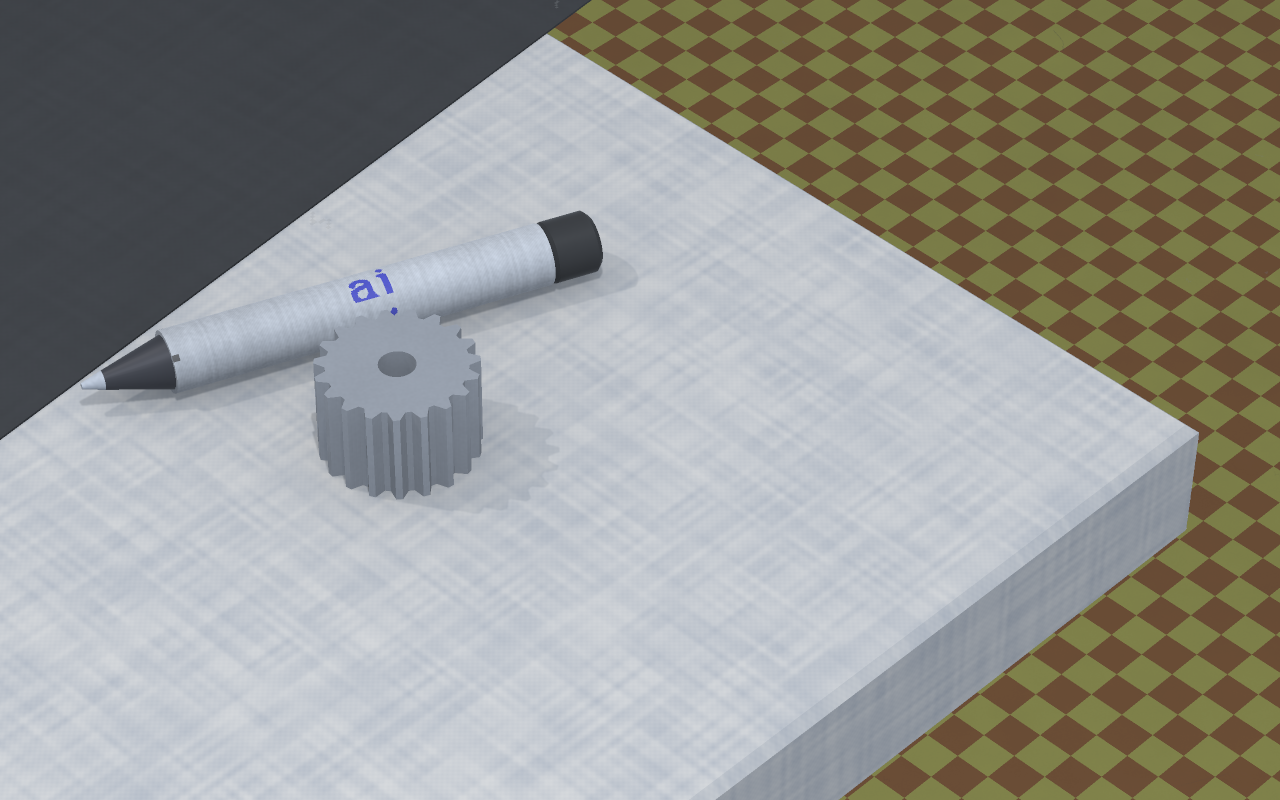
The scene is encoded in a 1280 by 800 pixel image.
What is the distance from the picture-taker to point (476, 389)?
751mm

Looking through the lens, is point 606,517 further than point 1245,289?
No

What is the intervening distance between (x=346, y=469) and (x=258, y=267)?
0.066 metres

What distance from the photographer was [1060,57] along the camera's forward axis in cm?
212.6

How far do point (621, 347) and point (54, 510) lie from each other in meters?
0.114

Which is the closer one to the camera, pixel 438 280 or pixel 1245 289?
pixel 438 280

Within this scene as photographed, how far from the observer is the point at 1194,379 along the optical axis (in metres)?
1.940

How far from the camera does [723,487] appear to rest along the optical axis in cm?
75.7

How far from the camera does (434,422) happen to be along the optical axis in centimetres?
74.6

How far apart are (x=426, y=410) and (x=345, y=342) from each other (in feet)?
0.080

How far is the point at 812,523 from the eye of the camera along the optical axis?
0.750 metres

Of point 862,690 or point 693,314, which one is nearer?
point 862,690

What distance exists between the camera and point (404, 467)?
0.750 meters

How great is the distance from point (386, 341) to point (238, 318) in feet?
0.109

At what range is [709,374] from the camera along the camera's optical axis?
78.0 centimetres

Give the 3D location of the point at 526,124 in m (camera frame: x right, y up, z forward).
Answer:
(-0.023, 0.056, 0.836)

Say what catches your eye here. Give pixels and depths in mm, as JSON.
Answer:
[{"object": "marker", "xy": [354, 297], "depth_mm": 778}]

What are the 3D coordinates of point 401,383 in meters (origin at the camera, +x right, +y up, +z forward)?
(-0.044, 0.003, 0.748)
